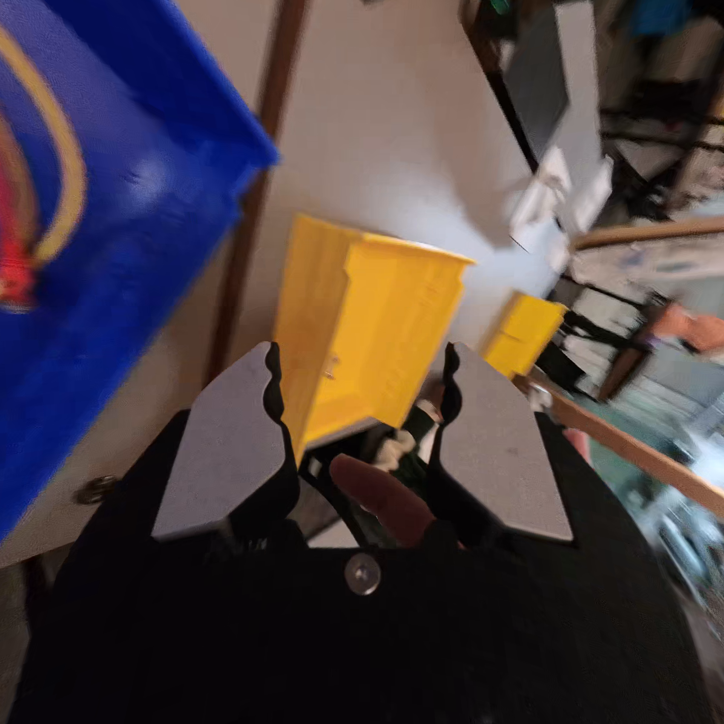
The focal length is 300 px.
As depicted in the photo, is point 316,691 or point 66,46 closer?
point 316,691

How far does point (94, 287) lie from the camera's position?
0.207 m

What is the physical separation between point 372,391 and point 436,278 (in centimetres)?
20.4

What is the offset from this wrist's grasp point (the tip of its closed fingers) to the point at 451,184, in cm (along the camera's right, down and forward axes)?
(12.5, -24.0, 27.9)

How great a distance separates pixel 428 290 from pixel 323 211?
0.586 ft

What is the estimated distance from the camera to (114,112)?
6.75 inches

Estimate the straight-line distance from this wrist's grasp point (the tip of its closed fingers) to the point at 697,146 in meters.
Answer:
2.342

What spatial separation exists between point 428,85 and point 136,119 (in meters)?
0.282

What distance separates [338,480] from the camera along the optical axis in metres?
0.151

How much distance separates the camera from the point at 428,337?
0.431m

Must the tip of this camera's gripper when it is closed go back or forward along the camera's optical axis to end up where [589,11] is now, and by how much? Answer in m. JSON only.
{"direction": "forward", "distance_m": 0.287}

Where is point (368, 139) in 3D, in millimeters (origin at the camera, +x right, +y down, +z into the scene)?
(7, -219, 299)

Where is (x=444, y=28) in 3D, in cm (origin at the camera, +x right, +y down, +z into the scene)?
(7.9, -32.0, 29.2)

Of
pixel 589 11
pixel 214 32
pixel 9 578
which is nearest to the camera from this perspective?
pixel 214 32

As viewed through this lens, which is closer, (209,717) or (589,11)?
(209,717)

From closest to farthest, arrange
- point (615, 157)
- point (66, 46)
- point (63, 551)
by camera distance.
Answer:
point (66, 46) → point (63, 551) → point (615, 157)

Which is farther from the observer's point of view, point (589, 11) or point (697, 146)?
point (697, 146)

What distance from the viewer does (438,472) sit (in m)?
0.072

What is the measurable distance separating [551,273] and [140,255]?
1238 mm

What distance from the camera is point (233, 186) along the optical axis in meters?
0.148

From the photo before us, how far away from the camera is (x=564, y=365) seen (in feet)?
7.854

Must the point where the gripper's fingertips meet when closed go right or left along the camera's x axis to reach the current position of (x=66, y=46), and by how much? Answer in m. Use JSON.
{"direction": "left", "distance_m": 0.146}

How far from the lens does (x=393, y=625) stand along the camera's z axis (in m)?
0.044

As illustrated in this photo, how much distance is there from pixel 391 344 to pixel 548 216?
0.596 m

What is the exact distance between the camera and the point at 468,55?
0.329 meters

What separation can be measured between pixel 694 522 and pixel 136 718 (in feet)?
15.477

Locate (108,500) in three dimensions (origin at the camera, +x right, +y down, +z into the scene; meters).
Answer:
(-0.054, 0.029, 0.065)
